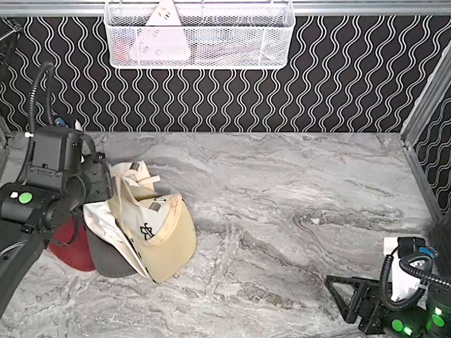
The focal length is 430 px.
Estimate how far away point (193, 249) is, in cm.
97.3
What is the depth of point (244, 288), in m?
0.939
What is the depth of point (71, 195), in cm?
59.8
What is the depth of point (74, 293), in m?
0.934
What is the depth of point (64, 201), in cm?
55.1
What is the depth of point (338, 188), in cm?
111.0
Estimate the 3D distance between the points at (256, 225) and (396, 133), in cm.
54.7
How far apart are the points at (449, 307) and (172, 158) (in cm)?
79.8
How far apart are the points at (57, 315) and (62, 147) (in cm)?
48.8
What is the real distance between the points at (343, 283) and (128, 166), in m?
0.551
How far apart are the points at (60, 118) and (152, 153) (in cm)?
54.3
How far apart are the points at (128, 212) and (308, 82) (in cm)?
59.7
